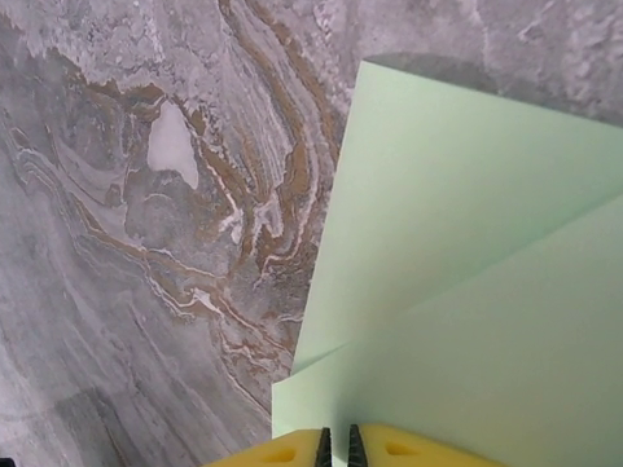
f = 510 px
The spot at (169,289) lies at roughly 13.2 centimeters from the camera.
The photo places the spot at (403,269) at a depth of 8.1 centimeters.
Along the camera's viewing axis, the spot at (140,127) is 13.0 centimeters out.
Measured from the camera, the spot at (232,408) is 12.1 centimeters away.
